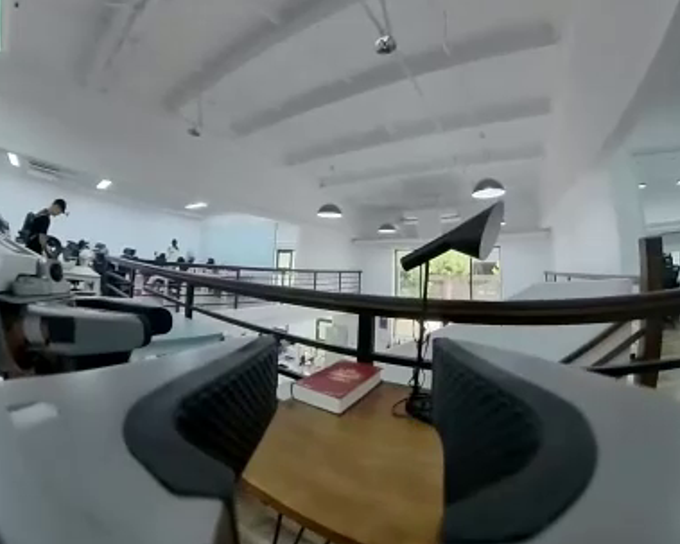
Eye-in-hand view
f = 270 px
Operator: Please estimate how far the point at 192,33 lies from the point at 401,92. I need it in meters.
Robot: 3.02 meters
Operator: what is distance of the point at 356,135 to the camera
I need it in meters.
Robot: 4.88 meters
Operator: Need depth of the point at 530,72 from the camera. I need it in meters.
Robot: 2.63 meters
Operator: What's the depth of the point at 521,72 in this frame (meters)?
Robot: 2.66 meters
